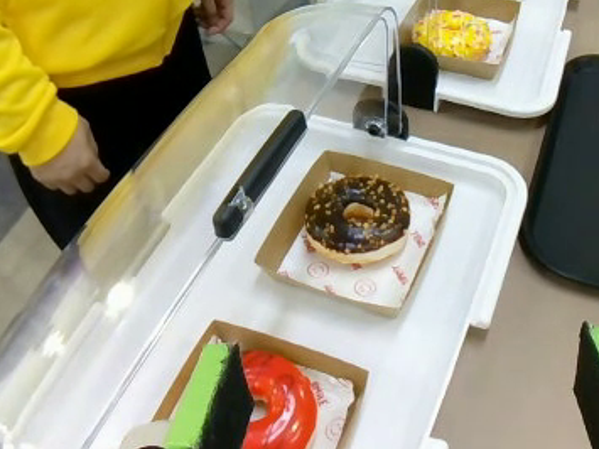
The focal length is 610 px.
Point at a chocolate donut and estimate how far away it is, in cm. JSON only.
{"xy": [358, 213], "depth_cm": 53.1}
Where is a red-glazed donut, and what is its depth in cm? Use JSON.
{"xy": [275, 438], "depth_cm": 38.4}
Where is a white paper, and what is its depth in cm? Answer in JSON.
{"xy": [382, 282], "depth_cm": 50.7}
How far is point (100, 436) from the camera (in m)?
0.406
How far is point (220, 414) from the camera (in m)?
0.117
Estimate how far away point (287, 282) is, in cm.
48.9
